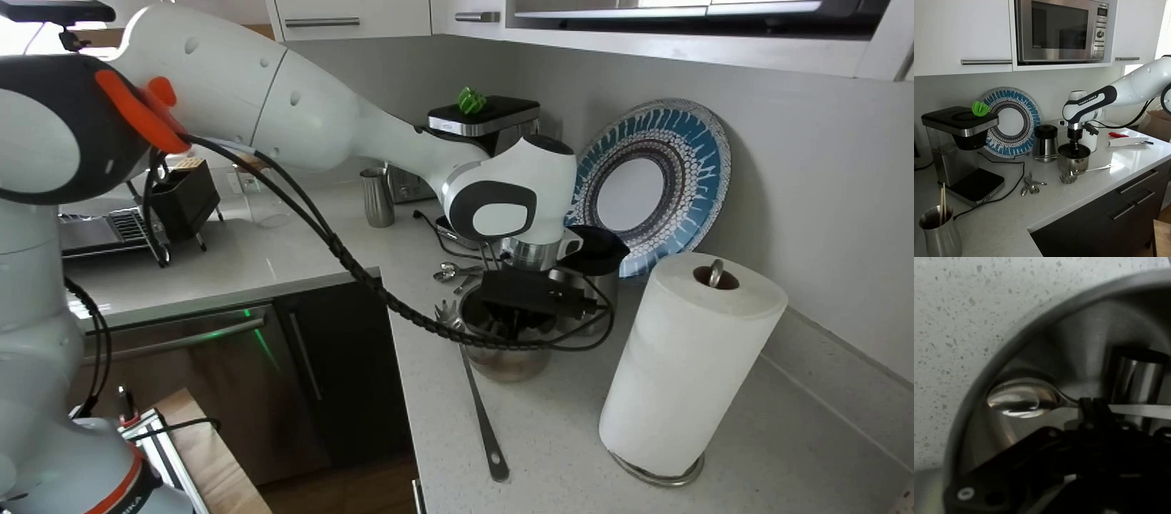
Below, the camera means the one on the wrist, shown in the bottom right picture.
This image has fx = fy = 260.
Operator: Camera distance of point x=1013, y=328, in inches? Roughly is fine.
Robot: From where the picture was taken, point x=1013, y=328 is about 7 inches away.
Operator: Camera distance of the small shiny metal cylinder seen at x=1136, y=375, in inches? Roughly is fine.
Robot: From where the picture was taken, the small shiny metal cylinder seen at x=1136, y=375 is about 7 inches away.
Operator: Camera distance of point x=942, y=285, in inches? Roughly is fine.
Robot: From where the picture was taken, point x=942, y=285 is about 7 inches away.
Operator: Camera distance of point x=921, y=439, in inches? Roughly is fine.
Robot: From where the picture was taken, point x=921, y=439 is about 8 inches away.
Operator: Camera distance of the spoon seen at x=1024, y=398, in inches? Roughly is fine.
Robot: From where the picture was taken, the spoon seen at x=1024, y=398 is about 7 inches away.
Operator: Camera distance of point x=1085, y=376, in inches? Roughly is fine.
Robot: From where the picture was taken, point x=1085, y=376 is about 8 inches away.
Operator: From the camera, how far is point x=1106, y=375, in inches? Roughly is fine.
Robot: The distance between the camera and point x=1106, y=375 comes out to 8 inches.
Operator: Find the distance between the spoon seen at x=1024, y=398 and the small shiny metal cylinder seen at x=1136, y=375. (in inches) Roughly is fine.
Robot: The spoon seen at x=1024, y=398 and the small shiny metal cylinder seen at x=1136, y=375 sit about 3 inches from each other.
